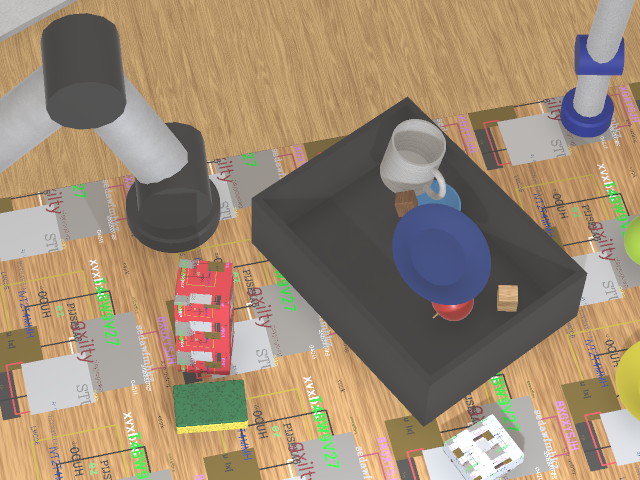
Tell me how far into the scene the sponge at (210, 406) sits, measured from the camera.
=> about 316 cm
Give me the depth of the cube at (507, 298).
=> about 327 cm
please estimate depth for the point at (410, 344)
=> about 325 cm
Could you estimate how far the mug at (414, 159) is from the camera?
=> about 332 cm
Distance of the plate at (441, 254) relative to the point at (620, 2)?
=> about 44 cm
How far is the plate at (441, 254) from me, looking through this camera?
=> about 322 cm
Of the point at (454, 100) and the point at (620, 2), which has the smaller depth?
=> the point at (620, 2)
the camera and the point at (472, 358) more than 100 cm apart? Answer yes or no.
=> yes
